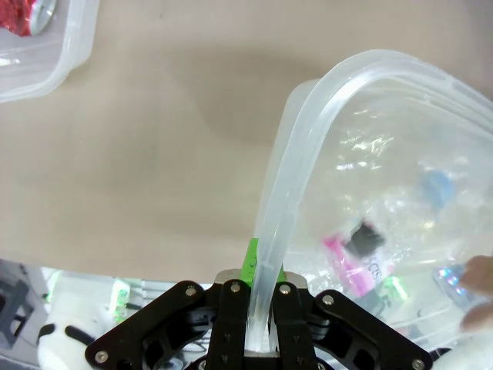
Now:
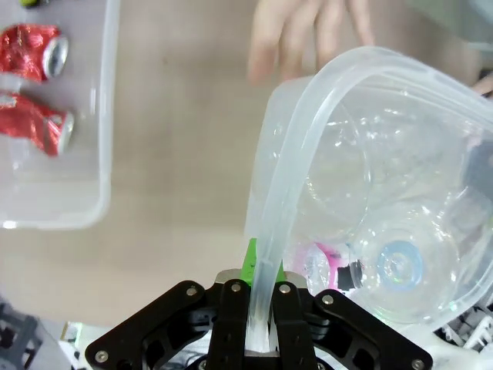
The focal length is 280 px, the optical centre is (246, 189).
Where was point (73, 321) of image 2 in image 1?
[39, 265]
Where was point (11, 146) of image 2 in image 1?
out of view
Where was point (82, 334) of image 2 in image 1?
[57, 287]
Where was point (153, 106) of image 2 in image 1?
out of view
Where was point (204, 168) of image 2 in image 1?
[205, 53]
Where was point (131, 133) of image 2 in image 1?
[119, 11]
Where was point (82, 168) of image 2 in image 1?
[56, 57]
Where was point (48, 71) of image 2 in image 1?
out of view
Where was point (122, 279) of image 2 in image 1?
[94, 206]
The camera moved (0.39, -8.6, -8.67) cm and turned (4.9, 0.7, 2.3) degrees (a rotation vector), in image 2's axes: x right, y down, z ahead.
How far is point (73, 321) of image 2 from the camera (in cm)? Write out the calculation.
In image 1: (39, 265)
Lens distortion: too large to triangulate
Depth ≈ 40.4 cm
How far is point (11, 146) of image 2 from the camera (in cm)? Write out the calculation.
In image 1: out of view, so can't triangulate
Depth ≈ 28.6 cm
